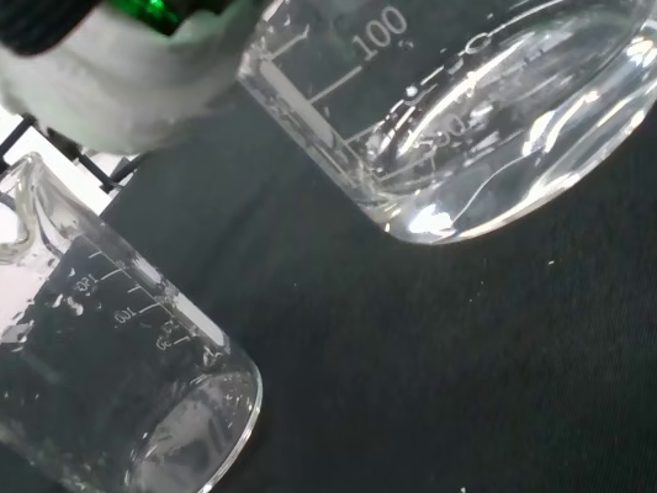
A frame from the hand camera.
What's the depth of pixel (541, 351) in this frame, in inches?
6.8 inches

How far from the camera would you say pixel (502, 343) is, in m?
0.184 metres

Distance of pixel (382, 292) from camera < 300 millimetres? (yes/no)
Yes

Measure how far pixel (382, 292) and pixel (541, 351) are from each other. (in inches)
2.8 inches

